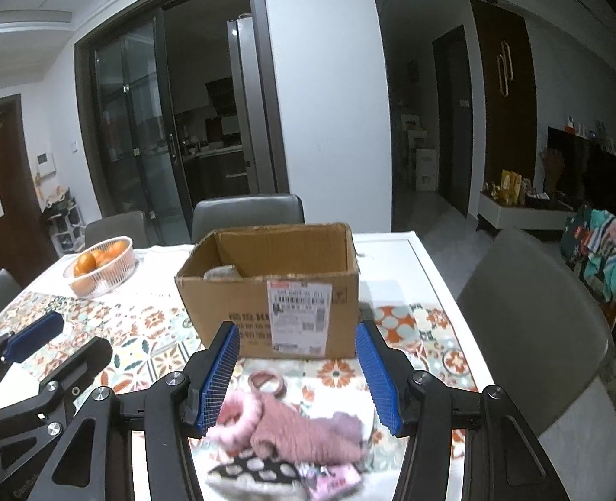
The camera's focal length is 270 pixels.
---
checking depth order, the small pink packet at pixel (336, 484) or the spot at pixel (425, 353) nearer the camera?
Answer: small pink packet at pixel (336, 484)
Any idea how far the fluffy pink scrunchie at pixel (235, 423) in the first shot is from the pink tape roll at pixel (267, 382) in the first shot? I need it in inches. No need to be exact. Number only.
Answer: 4
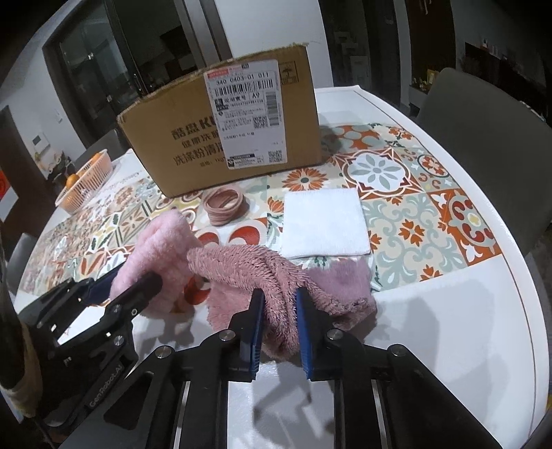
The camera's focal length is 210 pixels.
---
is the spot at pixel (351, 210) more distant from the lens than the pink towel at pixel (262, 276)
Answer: Yes.
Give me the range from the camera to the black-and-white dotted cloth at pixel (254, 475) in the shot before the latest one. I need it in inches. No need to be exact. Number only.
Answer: 7
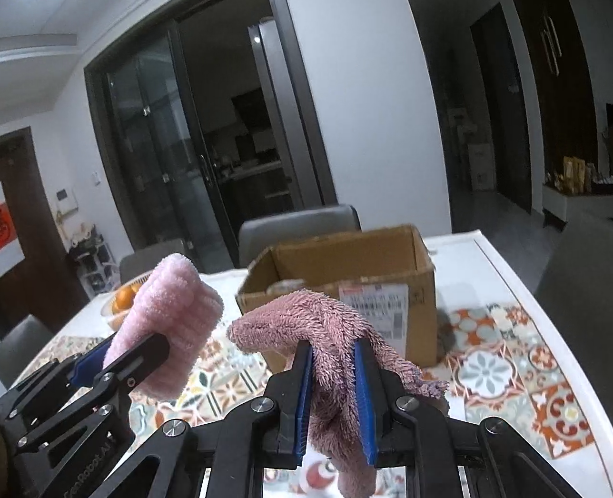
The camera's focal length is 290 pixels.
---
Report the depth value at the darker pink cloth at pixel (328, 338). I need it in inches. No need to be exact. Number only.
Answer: 5
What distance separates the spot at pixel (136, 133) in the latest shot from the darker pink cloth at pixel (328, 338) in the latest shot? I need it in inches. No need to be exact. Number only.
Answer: 85
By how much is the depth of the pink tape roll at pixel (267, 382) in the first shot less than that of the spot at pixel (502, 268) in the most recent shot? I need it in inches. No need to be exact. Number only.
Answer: 6
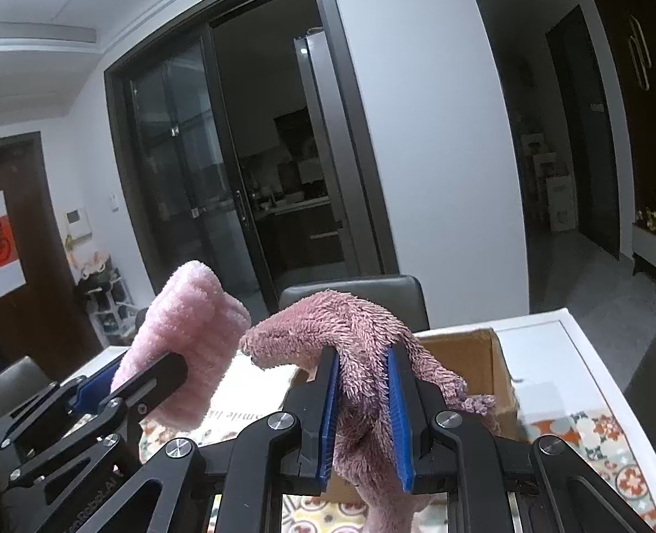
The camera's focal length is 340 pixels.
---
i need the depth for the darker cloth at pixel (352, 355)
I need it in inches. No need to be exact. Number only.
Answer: 5
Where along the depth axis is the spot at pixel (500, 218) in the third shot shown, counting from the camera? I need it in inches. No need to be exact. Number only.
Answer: 90
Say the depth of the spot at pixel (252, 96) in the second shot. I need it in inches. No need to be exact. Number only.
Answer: 7
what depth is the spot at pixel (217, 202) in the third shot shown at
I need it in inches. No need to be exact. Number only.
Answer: 69
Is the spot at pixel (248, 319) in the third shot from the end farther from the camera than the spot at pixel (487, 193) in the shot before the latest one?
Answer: No.
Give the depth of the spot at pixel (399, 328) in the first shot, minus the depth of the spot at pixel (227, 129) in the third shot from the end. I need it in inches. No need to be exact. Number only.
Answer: 8
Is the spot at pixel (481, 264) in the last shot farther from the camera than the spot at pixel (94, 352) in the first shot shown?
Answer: Yes.
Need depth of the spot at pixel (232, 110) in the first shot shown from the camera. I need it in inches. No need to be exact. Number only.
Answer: 125
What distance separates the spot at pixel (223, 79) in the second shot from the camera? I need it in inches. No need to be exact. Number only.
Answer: 6
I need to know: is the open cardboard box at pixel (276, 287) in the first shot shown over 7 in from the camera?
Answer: Yes.
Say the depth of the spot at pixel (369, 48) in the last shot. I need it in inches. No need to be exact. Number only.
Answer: 47
